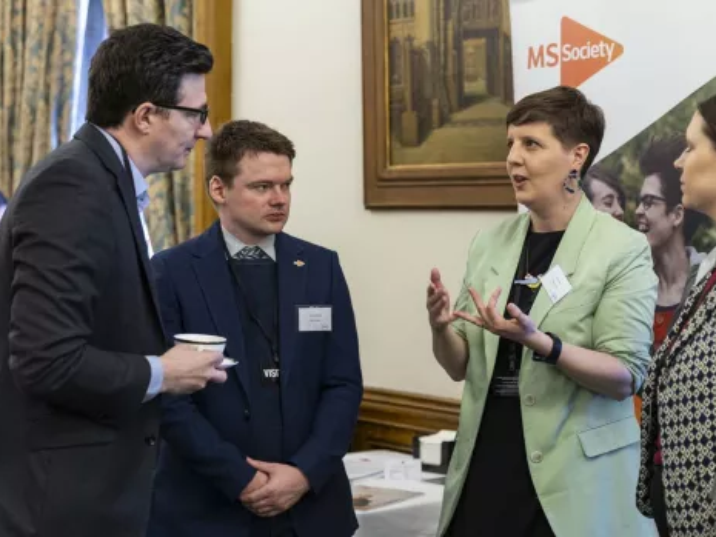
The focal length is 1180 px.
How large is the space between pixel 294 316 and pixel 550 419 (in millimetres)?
676

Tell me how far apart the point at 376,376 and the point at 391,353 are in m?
0.14

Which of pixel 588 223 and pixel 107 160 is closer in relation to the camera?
pixel 107 160

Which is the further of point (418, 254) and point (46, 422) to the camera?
point (418, 254)

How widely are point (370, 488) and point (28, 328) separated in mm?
1800

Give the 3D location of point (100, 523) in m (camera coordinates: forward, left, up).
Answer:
(2.10, 0.46, -0.45)

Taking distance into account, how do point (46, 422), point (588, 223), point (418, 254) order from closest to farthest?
point (46, 422) < point (588, 223) < point (418, 254)

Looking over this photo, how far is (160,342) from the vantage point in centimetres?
221

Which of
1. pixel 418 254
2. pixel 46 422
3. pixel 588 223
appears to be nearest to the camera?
pixel 46 422

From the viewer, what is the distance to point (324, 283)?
2.86 metres

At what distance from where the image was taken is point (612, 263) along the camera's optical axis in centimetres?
251

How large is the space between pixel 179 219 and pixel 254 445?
288 cm

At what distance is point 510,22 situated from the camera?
395cm

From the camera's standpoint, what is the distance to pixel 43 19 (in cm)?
664

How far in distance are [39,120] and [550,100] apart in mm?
4615

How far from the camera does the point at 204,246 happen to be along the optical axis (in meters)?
2.82

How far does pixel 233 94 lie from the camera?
535 cm

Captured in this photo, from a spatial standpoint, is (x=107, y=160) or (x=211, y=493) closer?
(x=107, y=160)

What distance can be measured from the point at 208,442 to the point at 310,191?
7.88 ft

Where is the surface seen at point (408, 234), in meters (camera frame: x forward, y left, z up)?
(4.48, -0.19, 0.13)

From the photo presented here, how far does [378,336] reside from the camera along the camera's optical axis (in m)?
4.66

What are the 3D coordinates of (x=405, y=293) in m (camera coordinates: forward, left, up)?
(4.53, -0.18, -0.09)

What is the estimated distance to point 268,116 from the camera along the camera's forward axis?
5166 mm
